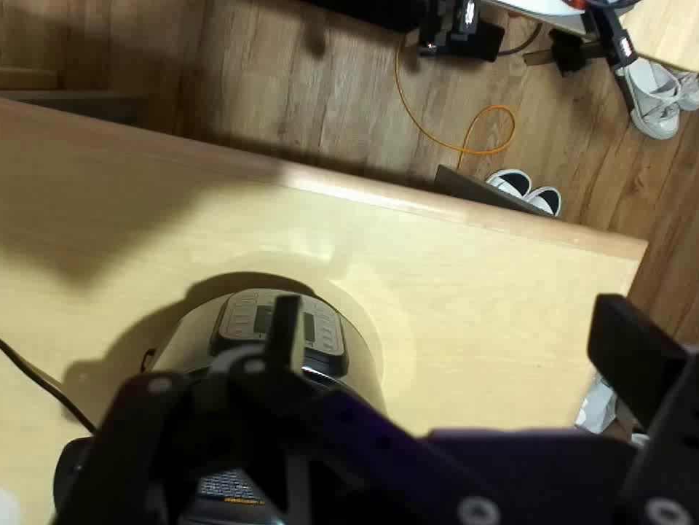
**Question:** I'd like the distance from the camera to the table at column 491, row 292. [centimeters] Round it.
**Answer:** 68cm.

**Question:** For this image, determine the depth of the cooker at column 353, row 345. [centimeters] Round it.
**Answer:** 52cm.

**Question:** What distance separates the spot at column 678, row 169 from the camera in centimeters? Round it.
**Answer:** 149cm.

